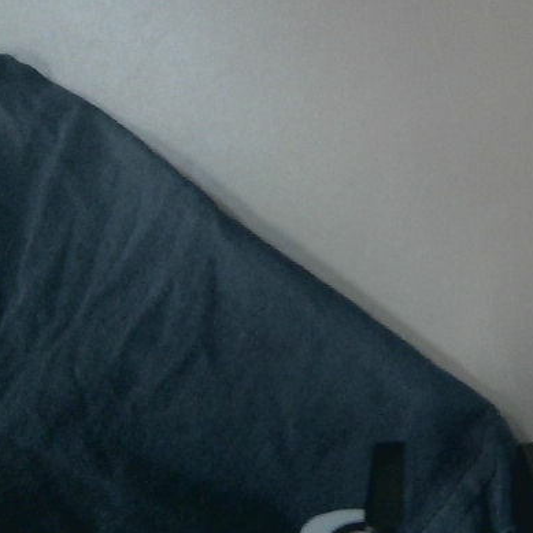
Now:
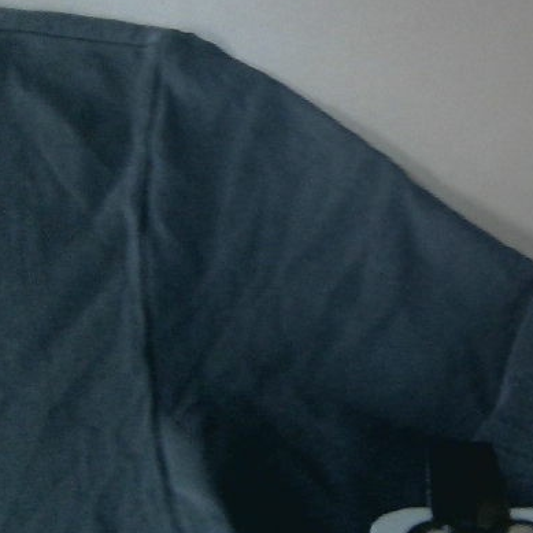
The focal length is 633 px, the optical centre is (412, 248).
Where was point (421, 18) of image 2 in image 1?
[248, 41]
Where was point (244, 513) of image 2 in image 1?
out of view
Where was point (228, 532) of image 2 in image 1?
out of view
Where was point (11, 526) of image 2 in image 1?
out of view
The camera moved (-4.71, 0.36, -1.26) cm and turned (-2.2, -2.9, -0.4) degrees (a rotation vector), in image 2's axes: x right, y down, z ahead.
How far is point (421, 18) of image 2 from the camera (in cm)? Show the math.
In image 1: (248, 41)
Lens distortion: small
With the camera's turn undone = (248, 41) rotated by (2.2, 2.9, 0.4) degrees = (281, 15)
Shift in x = 281 - 421 = -140 px
Pixels from centre = 281 - 412 = -131 px
Depth = (focal length · move right - pixels from centre · move ahead) / shift = (633 · (-4.71) - (-131) · (-1.26)) / (-140) = (-2981.43 - 165.06) / (-140) = -3146.49 / (-140) = 22.5 cm
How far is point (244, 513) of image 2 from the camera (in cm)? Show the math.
In image 1: out of view, so can't triangulate
Estimated depth ≈ 20.2 cm
